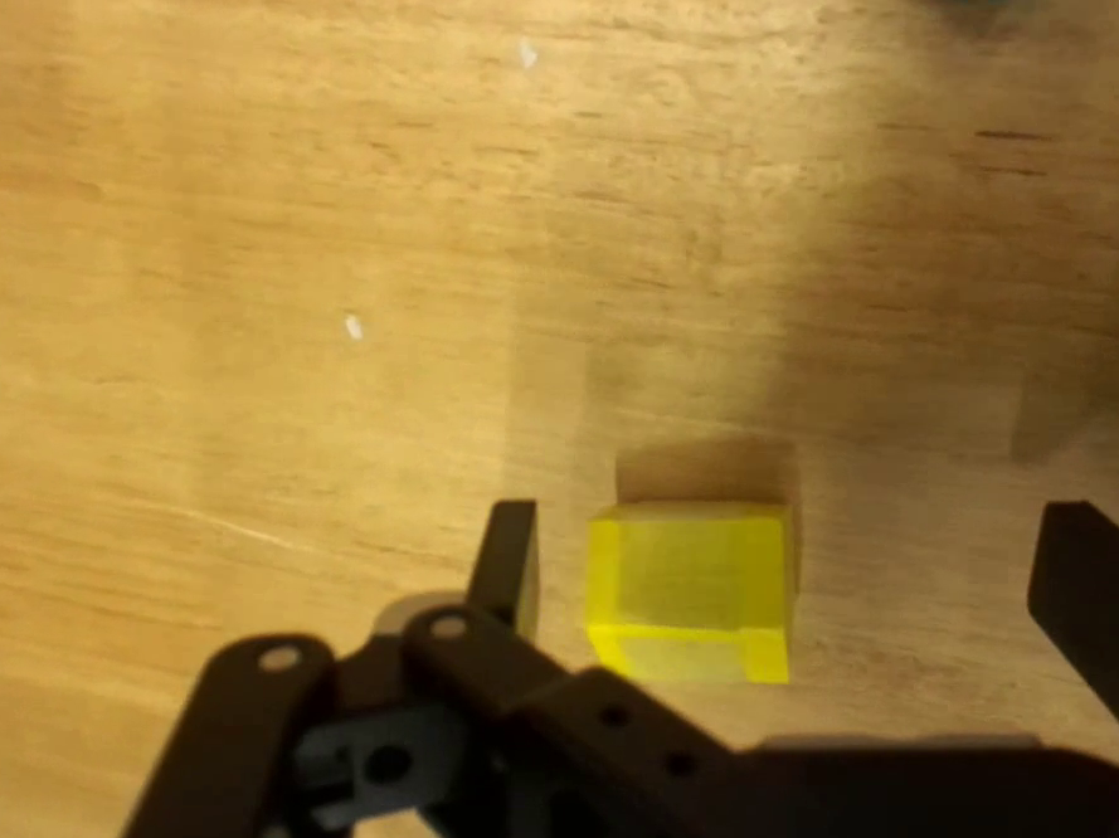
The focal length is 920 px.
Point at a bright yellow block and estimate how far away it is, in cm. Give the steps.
Pixel: (690, 561)
Endpoints: (586, 587), (792, 594)
Span in the image = sqrt((792 - 586)^2 + (594 - 587)^2) = 206 px
True span ≈ 4.2 cm
Distance from the camera = focal length * true span / span in the image = 920 * 4.2 / 206 = 18.8 cm
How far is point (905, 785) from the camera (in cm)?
9.0
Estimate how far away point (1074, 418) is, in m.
0.188
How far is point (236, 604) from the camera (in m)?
0.254
